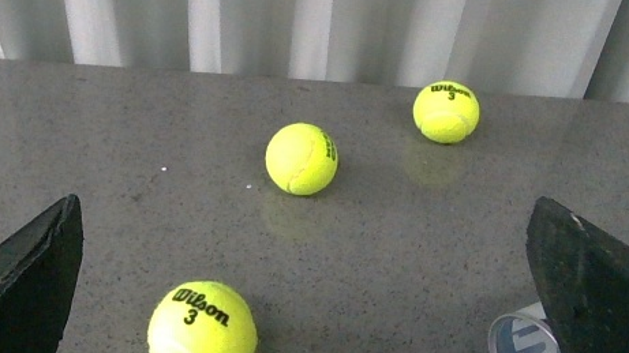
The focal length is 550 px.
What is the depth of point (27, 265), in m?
0.08
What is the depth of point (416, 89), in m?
0.71
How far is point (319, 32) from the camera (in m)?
0.67
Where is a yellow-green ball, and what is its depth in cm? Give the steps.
Location: (201, 329)
Endpoints: (148, 338), (257, 338)
Apparent size = 257 − 148 = 109 px
True size ≈ 6.6 cm
Depth = focal length × true size ÷ apparent size = 550 × 6.6 ÷ 109 = 33.3 cm
